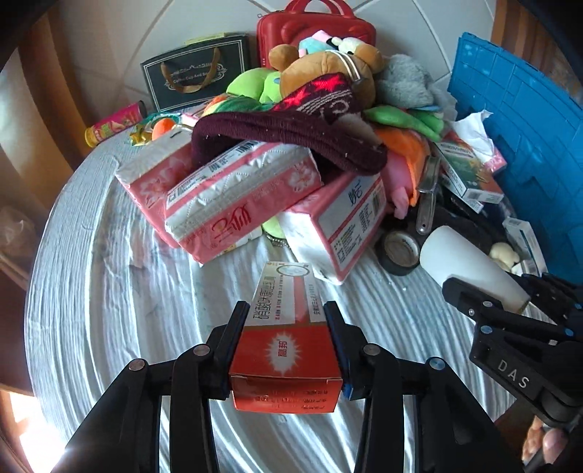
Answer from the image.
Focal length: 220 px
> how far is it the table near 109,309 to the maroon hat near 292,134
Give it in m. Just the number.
0.287
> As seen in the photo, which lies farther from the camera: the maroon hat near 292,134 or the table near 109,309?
table
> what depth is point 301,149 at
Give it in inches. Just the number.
5.8
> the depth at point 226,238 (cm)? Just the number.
15.7
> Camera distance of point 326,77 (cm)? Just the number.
18.2
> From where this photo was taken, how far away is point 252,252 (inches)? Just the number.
9.9
